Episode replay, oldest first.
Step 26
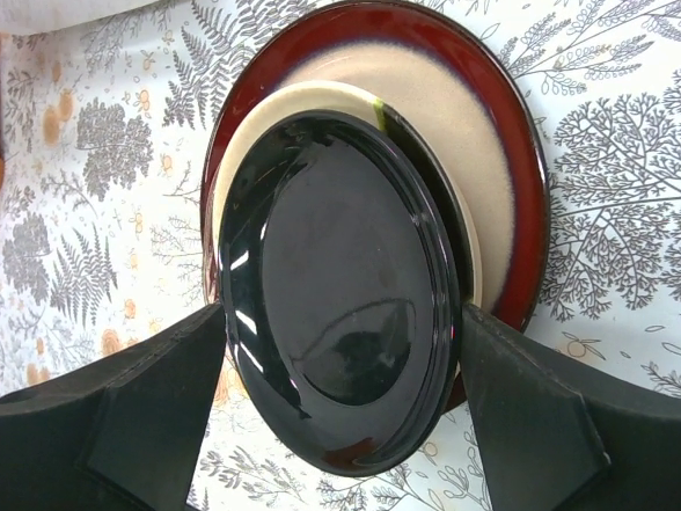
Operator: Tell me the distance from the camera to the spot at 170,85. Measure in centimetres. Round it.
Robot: 33
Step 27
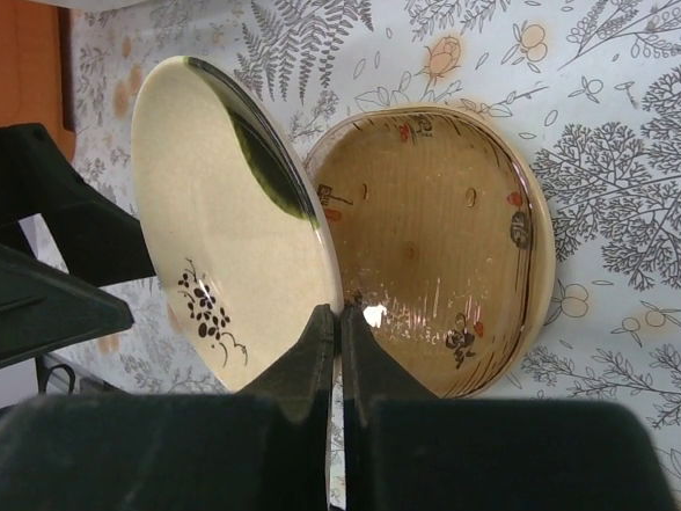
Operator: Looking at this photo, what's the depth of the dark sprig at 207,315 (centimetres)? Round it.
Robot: 24
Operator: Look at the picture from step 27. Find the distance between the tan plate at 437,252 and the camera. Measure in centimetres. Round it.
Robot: 23
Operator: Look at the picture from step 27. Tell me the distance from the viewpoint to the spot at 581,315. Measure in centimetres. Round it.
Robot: 20
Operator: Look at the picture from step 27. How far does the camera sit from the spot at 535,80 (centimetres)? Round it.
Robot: 20
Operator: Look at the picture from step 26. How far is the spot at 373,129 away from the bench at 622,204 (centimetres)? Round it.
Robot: 10
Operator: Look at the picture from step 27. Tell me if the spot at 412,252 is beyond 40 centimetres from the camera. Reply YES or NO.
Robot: NO
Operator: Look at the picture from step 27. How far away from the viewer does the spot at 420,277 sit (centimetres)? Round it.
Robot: 24
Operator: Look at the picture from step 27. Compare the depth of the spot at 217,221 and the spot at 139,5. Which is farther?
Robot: spot at 139,5
